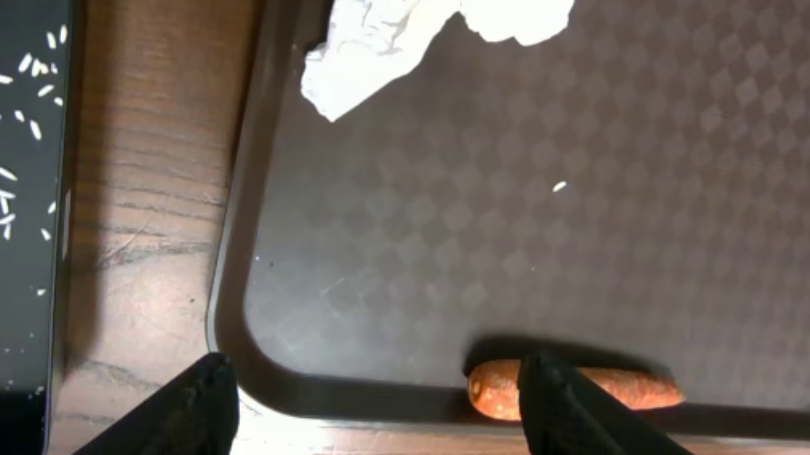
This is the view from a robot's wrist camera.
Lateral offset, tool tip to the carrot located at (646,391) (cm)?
For the carrot located at (646,391): 13.8 cm right.
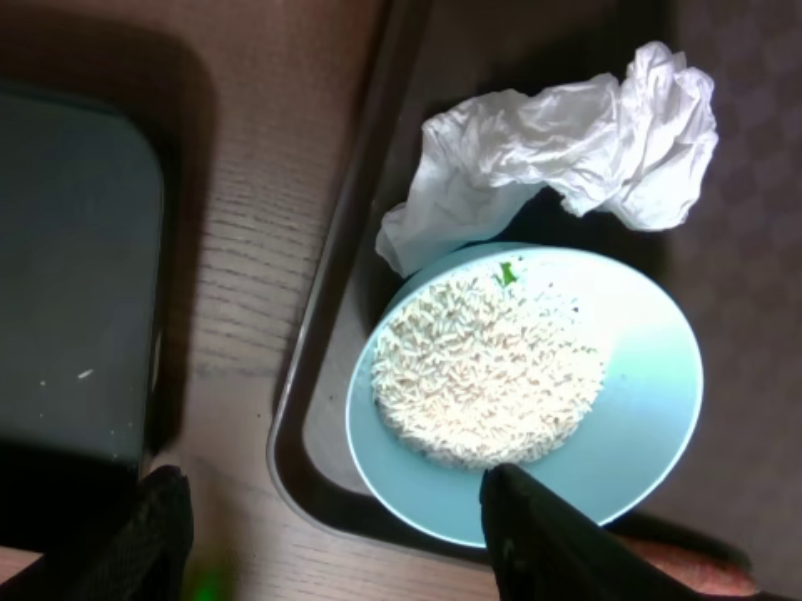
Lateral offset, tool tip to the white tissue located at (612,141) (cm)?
For the white tissue located at (612,141): 8.4 cm right.
